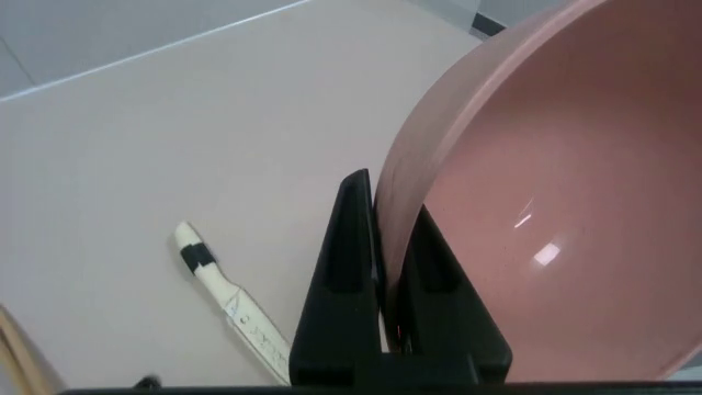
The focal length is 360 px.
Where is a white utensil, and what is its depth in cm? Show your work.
Pixel: (224, 294)
Edges: (224, 311), (247, 293)
Apparent span = √((247 − 224)² + (311 − 293)²) = 29 px
Real span ≈ 2.4 cm
Depth = focal length × real span / apparent span = 360 × 2.4 / 29 = 29.8 cm
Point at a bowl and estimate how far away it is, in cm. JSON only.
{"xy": [570, 187], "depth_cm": 14.7}
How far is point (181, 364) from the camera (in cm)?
28.1
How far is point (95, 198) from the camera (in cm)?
36.7
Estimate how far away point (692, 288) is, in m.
0.131
